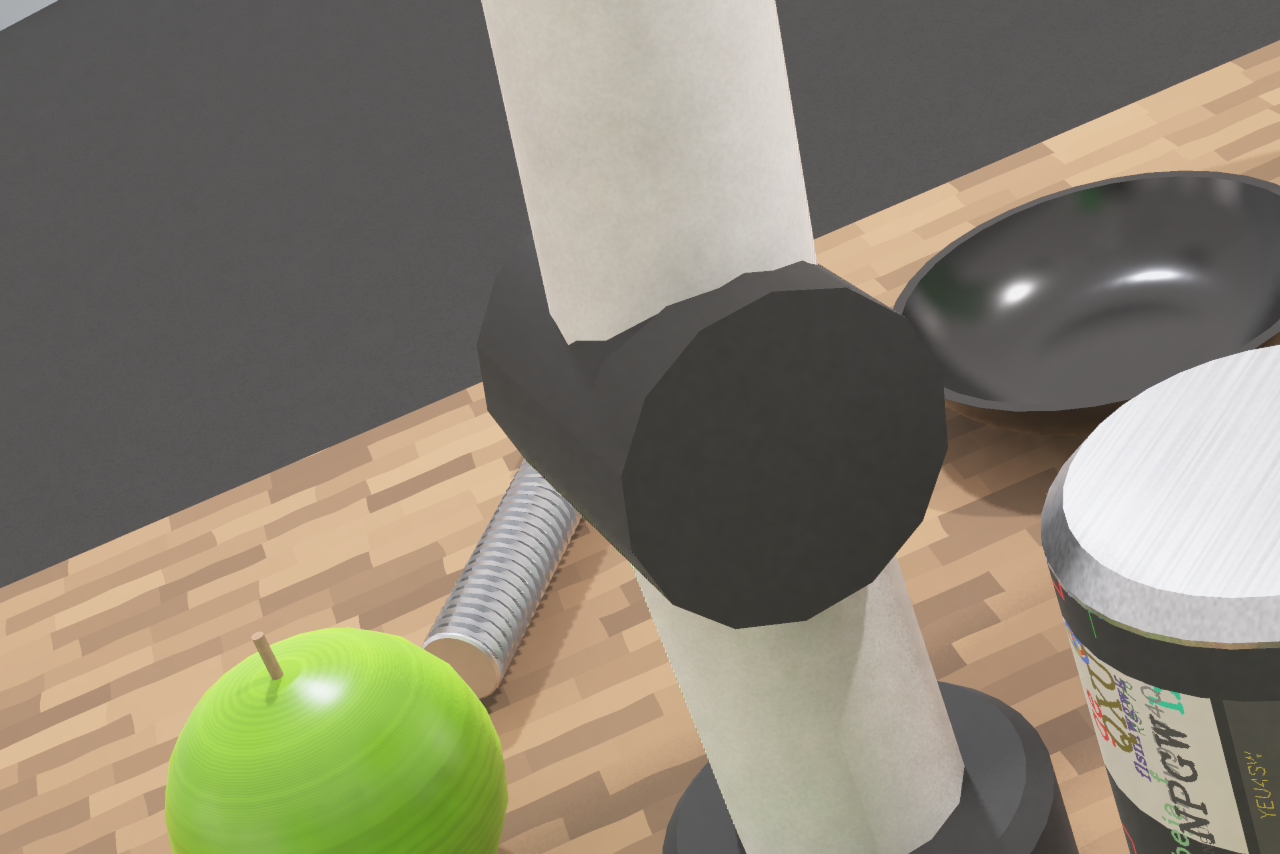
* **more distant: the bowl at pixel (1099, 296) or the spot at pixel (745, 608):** bowl at pixel (1099, 296)
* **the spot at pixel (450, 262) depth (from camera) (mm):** 2524
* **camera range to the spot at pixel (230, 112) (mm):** 3147
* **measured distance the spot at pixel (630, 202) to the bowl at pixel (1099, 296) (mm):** 283
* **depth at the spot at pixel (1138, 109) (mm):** 688
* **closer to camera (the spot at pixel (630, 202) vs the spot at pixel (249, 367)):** spot at pixel (630, 202)
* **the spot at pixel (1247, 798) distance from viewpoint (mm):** 307
